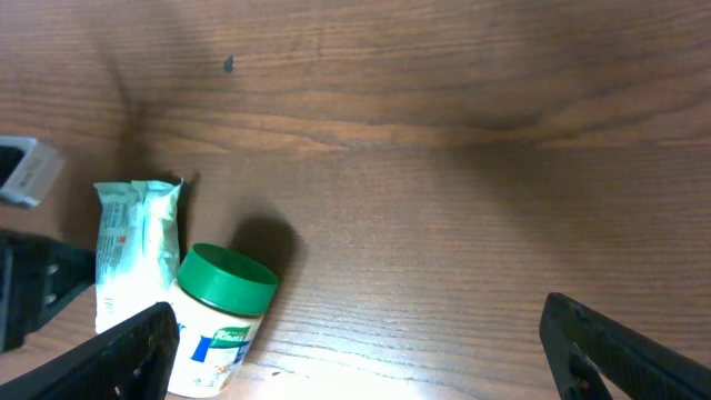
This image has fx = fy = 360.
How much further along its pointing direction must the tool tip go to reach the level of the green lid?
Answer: ~112 millimetres.
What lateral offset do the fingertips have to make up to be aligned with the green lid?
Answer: 77 millimetres left.
